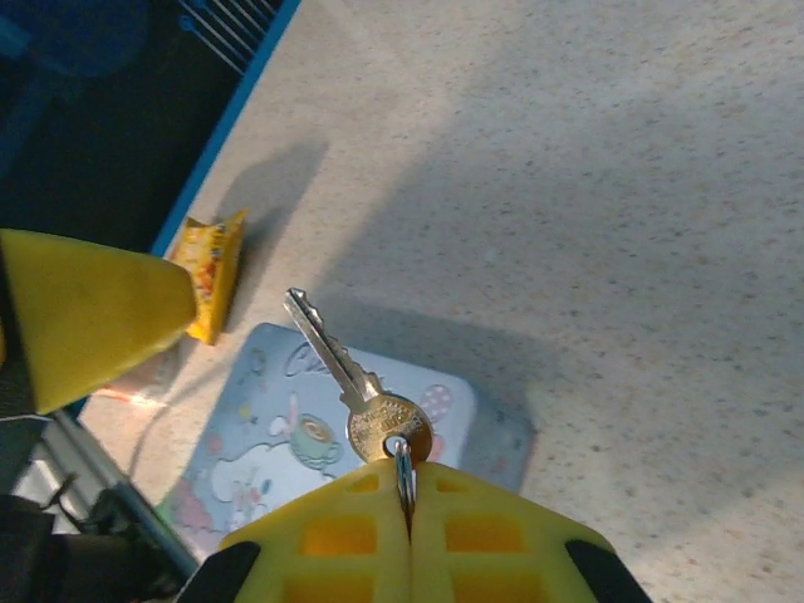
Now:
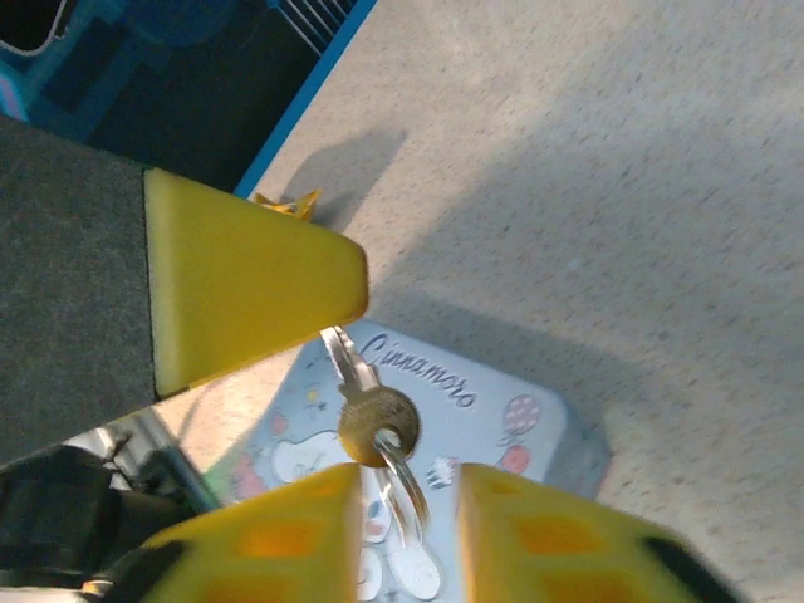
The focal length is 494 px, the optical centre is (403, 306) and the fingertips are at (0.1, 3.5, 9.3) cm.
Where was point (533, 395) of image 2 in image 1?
[444, 384]
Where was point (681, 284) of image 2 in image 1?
[585, 263]
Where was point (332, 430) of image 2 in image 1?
[265, 442]
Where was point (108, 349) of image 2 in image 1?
out of view
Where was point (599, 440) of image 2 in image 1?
[522, 420]
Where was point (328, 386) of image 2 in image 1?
[258, 400]
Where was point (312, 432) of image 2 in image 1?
[246, 448]
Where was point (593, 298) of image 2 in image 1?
[509, 285]
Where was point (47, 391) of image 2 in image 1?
out of view
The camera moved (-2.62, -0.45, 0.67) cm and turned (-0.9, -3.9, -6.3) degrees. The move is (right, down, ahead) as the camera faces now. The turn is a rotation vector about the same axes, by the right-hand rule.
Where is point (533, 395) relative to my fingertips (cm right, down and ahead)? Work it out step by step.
Same point in image 1: (444, 384)
Lens distortion: small
Without the rotation = (444, 384) rotated by (0.9, 3.9, 6.3) degrees = (469, 383)
Disparity in x = 469 − 533 = -64 px
Pixels from centre = 469 − 403 = 66 px
Depth = (focal length × move right − pixels from centre × move ahead) ÷ disparity = (494 × (-2.62) − 66 × 0.67) ÷ (-64) = (-1294.28 − 44.22) ÷ (-64) = -1338.5 ÷ (-64) = 20.9 cm
Right of the camera = (x − centre x) × depth ÷ focal length = (533 − 403) × 20.9 ÷ 494 = 5.5 cm
Down from the camera = (y − centre y) × depth ÷ focal length = (395 − 306) × 20.9 ÷ 494 = 3.8 cm
From the fingertips = (right, down, depth) − fingertips = (5.5, 3.8, 20.9) − (0.1, 3.5, 9.3) = (5.4, 0.3, 11.6) cm
Is that point where the fingertips would close? no
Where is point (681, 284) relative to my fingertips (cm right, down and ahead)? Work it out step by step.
Same point in image 1: (585, 263)
Lens distortion: small
Without the rotation = (585, 263) rotated by (0.9, 3.9, 6.3) degrees = (629, 277)
Disparity in x = 629 − 681 = -52 px
Pixels from centre = 629 − 403 = 226 px
Depth = (focal length × move right − pixels from centre × move ahead) ÷ disparity = (494 × (-2.62) − 226 × 0.67) ÷ (-52) = (-1294.28 − 151.42) ÷ (-52) = -1445.7 ÷ (-52) = 27.8 cm
Right of the camera = (x − centre x) × depth ÷ focal length = (681 − 403) × 27.8 ÷ 494 = 15.6 cm
Down from the camera = (y − centre y) × depth ÷ focal length = (284 − 306) × 27.8 ÷ 494 = -1.2 cm
From the fingertips = (right, down, depth) − fingertips = (15.6, -1.2, 27.8) − (0.1, 3.5, 9.3) = (15.5, -4.7, 18.5) cm
Is that point where the fingertips would close? no
